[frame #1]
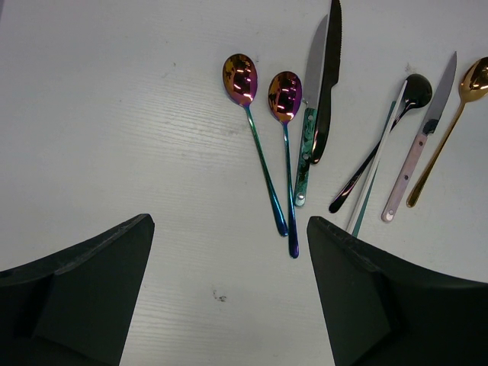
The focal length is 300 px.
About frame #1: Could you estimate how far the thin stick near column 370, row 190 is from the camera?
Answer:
The depth is 35 cm.
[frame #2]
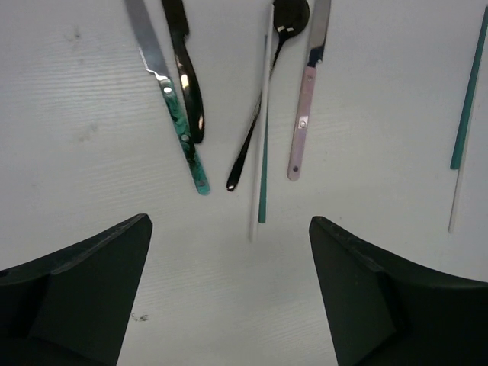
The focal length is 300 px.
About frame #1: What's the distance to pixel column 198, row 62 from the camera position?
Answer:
It's roughly 34 cm from the lens.
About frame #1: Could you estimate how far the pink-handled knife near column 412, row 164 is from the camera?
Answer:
35 cm or so.
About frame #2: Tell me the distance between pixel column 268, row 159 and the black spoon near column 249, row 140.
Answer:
Somewhere around 3 cm.
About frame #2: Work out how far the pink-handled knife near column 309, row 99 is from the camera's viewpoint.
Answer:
The pink-handled knife near column 309, row 99 sits about 30 cm away.
